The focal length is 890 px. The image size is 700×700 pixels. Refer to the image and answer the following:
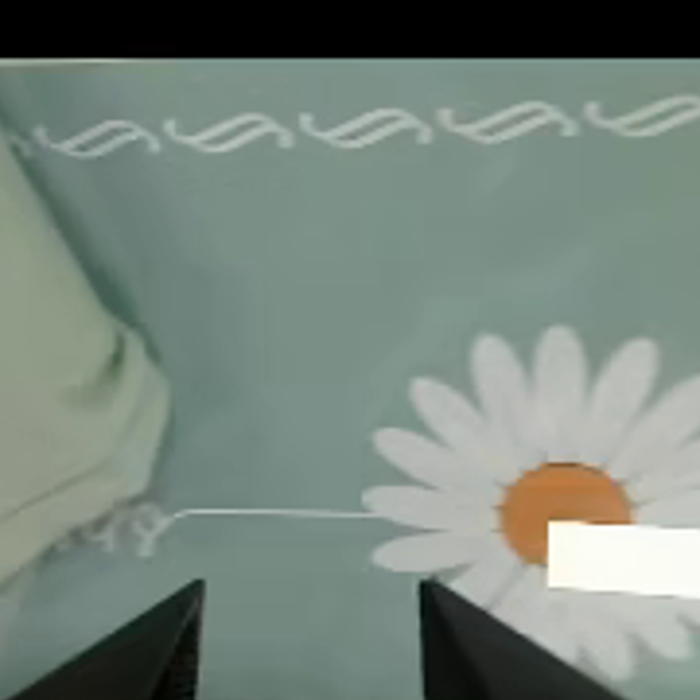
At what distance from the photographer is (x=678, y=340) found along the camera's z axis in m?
0.243

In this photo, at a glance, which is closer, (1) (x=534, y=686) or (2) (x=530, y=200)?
(1) (x=534, y=686)

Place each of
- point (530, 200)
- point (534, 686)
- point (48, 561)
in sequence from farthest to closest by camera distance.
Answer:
1. point (48, 561)
2. point (530, 200)
3. point (534, 686)

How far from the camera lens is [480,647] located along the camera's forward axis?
0.154 m

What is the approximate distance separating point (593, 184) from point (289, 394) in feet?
0.325

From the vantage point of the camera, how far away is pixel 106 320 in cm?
25.8

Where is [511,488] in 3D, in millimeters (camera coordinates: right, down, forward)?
(47, 41, 262)

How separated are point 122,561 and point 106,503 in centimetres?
2.3

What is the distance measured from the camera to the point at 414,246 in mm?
241

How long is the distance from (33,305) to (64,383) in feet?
0.082

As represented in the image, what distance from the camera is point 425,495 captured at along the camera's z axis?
0.267 meters

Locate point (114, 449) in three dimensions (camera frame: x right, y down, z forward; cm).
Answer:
(-7.3, 3.1, 27.3)

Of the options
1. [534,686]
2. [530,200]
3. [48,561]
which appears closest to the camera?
[534,686]

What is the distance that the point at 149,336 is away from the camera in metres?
0.258

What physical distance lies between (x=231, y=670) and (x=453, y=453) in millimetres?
116

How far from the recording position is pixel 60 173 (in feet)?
0.805

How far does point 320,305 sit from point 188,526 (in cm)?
8.7

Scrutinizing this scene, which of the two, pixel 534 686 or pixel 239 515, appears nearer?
pixel 534 686

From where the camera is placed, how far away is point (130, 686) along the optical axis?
0.132 meters

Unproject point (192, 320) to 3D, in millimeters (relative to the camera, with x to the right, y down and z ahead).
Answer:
(-45, -8, 255)

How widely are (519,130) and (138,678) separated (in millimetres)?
161

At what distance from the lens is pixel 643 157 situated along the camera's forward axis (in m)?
0.229
